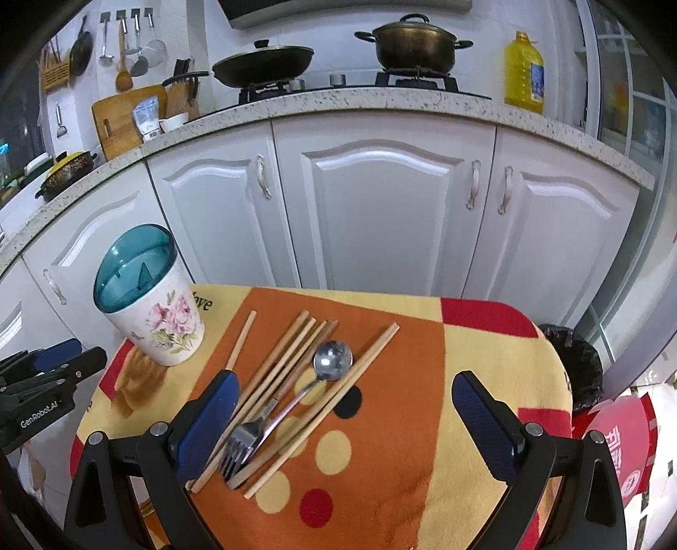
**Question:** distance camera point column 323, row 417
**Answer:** 22.1 cm

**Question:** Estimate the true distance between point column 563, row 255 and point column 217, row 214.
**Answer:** 91.8 cm

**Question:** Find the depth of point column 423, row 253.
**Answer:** 58.6 cm

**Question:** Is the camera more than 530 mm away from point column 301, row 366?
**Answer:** no

